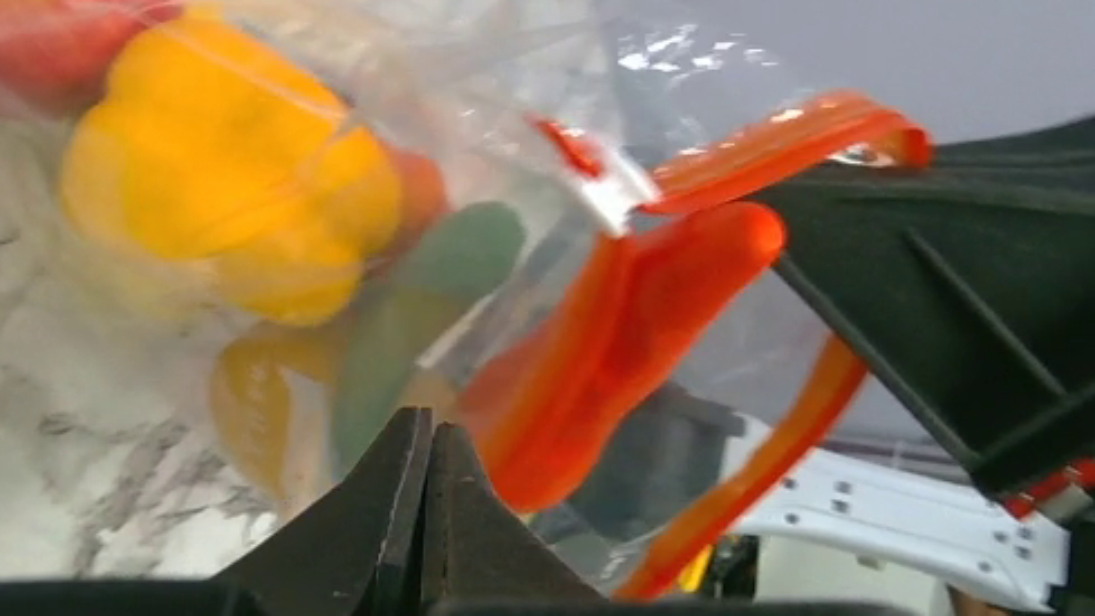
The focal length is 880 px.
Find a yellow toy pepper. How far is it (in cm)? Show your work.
Location: (216, 162)
Opposite edges: (105, 99), (375, 255)
Apparent size = √((375 - 105)² + (255 - 99)²) = 312 px
True size ≈ 7.7 cm
Distance from the camera = focal length · true size / apparent size = 880 · 7.7 / 312 = 21.7 cm
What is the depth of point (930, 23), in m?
0.57
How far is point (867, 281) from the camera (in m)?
0.18
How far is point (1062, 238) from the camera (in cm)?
17.2
